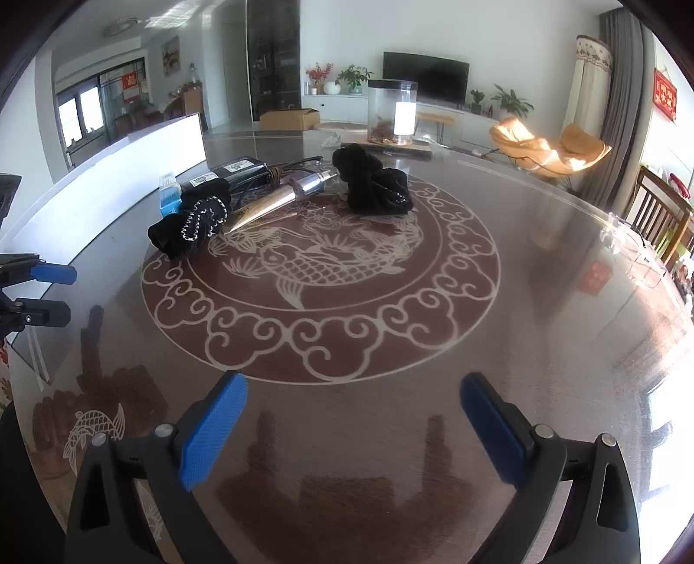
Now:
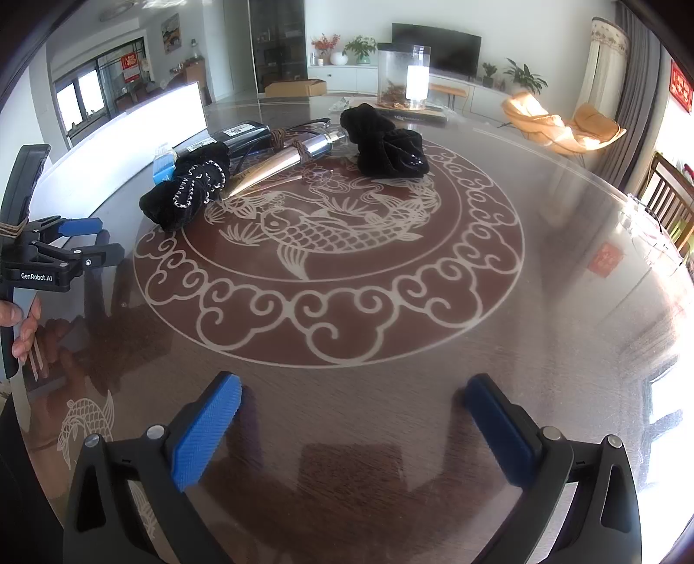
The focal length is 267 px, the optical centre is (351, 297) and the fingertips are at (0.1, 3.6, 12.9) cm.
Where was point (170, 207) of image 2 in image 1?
[178, 239]
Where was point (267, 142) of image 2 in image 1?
[265, 179]
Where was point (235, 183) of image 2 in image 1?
[236, 218]
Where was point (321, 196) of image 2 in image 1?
[314, 233]
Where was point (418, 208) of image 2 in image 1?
[402, 243]
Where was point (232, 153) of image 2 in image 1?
[233, 189]
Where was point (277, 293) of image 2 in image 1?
[276, 320]
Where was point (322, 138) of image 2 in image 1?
[315, 177]
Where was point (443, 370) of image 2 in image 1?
[423, 386]
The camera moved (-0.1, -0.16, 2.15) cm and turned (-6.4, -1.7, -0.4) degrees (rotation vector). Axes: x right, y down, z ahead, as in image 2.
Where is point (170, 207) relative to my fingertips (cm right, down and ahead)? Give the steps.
Same point in image 1: (178, 239)
Lens distortion: too large to triangulate
Estimated depth ≈ 15.3 cm
Right of the camera ≈ -13.2 cm
Down from the camera ≈ -6.6 cm
Offset = (right, down, depth) - fingertips = (-13.2, -6.6, 15.3) - (0.1, 3.6, 12.9) = (-13.3, -10.2, 2.4) cm
Would closing now pinch that exact spot? no
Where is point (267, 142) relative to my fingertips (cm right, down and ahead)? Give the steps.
Same point in image 1: (265, 179)
Lens distortion: too large to triangulate
Estimated depth ≈ 24.1 cm
Right of the camera ≈ -9.0 cm
Down from the camera ≈ -16.6 cm
Offset = (right, down, depth) - fingertips = (-9.0, -16.6, 24.1) - (0.1, 3.6, 12.9) = (-9.1, -20.2, 11.2) cm
Would closing now pinch that exact spot? no
